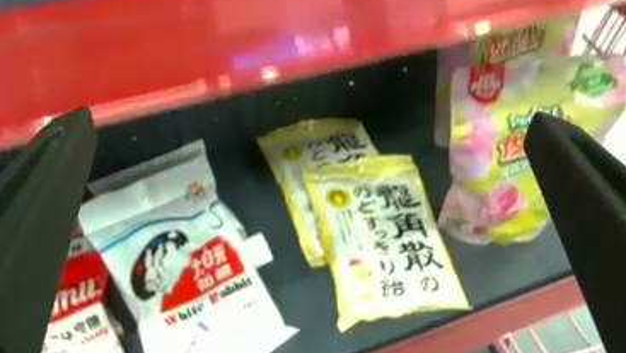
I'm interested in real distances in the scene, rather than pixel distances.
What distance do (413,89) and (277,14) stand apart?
55.5 cm

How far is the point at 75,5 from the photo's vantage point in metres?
0.172

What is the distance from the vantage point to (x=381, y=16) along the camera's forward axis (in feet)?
0.691

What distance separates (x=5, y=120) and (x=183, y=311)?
360 millimetres

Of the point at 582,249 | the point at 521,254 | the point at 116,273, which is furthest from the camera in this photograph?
the point at 521,254

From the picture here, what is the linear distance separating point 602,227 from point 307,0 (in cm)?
12.7

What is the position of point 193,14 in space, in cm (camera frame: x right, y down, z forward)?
(-4.0, -5.4, 18.5)

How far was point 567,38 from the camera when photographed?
0.656 meters

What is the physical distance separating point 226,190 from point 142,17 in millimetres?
468

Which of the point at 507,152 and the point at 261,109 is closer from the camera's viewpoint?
the point at 507,152

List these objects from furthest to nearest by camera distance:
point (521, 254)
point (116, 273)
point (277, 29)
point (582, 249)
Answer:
1. point (521, 254)
2. point (116, 273)
3. point (277, 29)
4. point (582, 249)

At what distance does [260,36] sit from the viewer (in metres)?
0.196

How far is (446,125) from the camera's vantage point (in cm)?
66.9

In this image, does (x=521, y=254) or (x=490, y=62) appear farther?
(x=521, y=254)

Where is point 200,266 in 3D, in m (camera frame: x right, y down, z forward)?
(-0.106, 0.086, 0.526)

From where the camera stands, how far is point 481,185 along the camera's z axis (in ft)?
1.841

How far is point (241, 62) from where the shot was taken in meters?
0.196

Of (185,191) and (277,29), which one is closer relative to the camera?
(277,29)

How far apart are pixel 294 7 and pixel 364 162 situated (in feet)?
1.505

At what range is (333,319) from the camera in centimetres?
55.1

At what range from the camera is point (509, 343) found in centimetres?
96.3

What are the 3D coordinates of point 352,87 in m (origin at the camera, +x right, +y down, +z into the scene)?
(0.047, -0.108, 0.689)

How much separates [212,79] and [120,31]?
0.114ft
